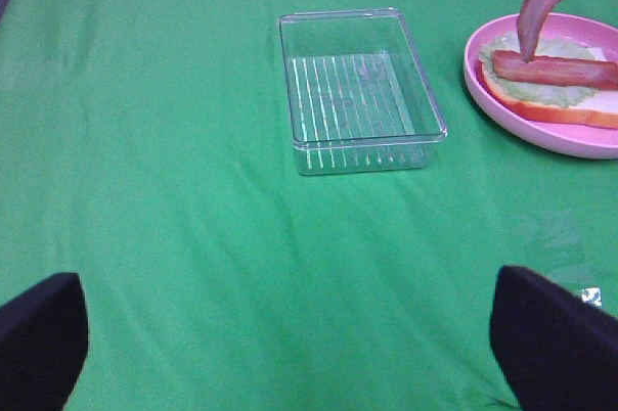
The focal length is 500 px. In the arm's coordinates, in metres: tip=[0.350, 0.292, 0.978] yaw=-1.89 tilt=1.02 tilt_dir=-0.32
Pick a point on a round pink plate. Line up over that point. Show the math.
Round pink plate: at (578, 140)
Going straight down, the gripper lands: below the picture
Error right in the picture ≈ 0.261 m
Error up in the picture ≈ 0.249 m
Picture right, in the arm's axes = (cos(yaw), sin(yaw)) = (cos(-1.89), sin(-1.89)) = (-0.314, -0.949)
Picture up, in the arm's axes = (-sin(yaw), cos(yaw)) = (0.949, -0.314)
Move = error right × picture right + error up × picture up = 0.261 × (-0.314, -0.949) + 0.249 × (0.949, -0.314) = (0.154, -0.326) m
Target = tip + move = (0.350, 0.292) + (0.154, -0.326) = (0.504, -0.034) m
Distance to move = √(0.154² + (-0.326)²) = 0.361 m
Lined up before the move (within 0.02 m)? 0.361 ≥ 0.02, so no
